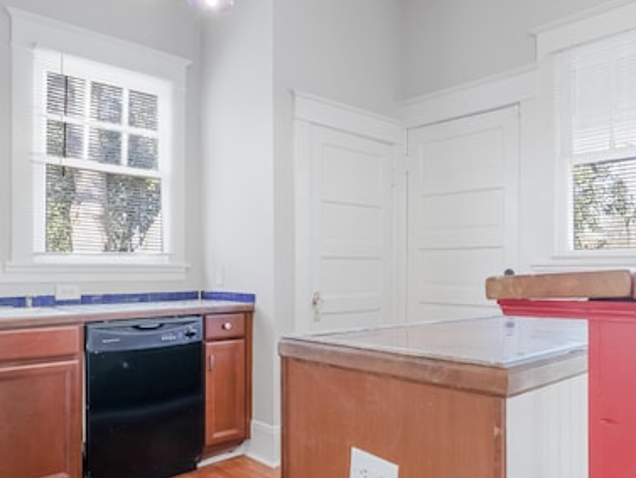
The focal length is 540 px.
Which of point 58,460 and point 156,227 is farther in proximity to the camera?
point 156,227

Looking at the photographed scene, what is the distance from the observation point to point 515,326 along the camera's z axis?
143cm

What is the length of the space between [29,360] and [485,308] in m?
2.69

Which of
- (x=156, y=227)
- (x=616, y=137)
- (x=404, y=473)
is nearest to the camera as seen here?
(x=404, y=473)

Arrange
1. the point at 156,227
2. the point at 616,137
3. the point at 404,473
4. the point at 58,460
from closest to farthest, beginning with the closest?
the point at 404,473 → the point at 58,460 → the point at 616,137 → the point at 156,227

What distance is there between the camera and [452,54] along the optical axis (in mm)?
3806

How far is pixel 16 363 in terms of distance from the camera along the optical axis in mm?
2449

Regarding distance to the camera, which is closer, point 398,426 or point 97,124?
point 398,426

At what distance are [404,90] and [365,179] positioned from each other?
821 mm

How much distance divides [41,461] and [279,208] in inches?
71.2

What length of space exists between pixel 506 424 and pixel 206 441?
261 centimetres

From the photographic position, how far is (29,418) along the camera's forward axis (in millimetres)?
2464

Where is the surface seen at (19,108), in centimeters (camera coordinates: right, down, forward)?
(-172, -74, 314)

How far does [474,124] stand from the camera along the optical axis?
3674 mm

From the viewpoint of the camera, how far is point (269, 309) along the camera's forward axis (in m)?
3.30

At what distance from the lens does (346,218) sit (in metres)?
3.74

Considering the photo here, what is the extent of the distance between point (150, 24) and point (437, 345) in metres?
3.40

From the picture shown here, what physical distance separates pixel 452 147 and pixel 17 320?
288 cm

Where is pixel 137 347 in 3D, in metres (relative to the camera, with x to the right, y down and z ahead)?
(-0.95, 0.57, 2.83)

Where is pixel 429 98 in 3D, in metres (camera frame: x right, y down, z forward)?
(0.81, -1.02, 3.94)

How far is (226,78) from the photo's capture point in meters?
3.72

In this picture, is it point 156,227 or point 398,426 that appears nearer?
point 398,426

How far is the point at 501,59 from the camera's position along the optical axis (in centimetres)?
352
